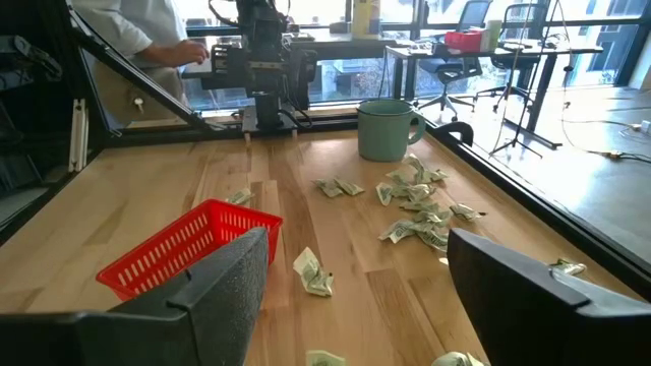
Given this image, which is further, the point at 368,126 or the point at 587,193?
the point at 587,193

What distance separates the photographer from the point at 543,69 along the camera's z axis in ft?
9.543

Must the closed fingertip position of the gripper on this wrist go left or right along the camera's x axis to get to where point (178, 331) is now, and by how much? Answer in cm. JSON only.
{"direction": "left", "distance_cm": 3.6}

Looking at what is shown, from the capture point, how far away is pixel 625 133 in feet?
10.022

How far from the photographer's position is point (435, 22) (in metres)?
3.268

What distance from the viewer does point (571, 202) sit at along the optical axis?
2136mm

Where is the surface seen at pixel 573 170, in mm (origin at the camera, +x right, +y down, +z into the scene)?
(1868, -111, 2524)

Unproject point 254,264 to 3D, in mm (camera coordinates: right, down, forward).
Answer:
(-21, 22, 92)

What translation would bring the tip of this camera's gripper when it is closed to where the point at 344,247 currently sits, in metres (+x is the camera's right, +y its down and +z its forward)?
(0.008, 0.062, 0.316)

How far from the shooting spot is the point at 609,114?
11.582 ft

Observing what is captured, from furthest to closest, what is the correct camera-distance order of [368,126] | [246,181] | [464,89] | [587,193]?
1. [464,89]
2. [587,193]
3. [368,126]
4. [246,181]

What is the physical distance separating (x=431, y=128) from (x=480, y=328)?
0.733 meters

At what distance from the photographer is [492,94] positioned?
138.05 inches

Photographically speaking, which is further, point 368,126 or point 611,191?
point 611,191

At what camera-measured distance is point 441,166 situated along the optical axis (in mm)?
625

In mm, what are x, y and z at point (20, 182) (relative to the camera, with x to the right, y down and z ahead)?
(-1972, -15, 2090)

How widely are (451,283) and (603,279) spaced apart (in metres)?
0.175

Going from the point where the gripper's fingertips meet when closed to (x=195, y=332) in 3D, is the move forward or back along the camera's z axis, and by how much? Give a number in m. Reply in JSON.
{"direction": "back", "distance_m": 0.048}

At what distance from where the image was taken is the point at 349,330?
0.318 meters

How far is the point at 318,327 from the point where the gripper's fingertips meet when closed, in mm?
245

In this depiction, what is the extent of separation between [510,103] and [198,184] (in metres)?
3.735

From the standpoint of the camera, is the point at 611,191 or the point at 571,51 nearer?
the point at 611,191

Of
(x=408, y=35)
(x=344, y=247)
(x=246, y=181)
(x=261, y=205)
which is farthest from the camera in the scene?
(x=408, y=35)

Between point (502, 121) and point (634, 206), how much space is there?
1.402m

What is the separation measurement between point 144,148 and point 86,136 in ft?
0.351

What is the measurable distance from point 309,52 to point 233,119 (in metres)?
0.327

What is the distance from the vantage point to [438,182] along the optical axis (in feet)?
1.868
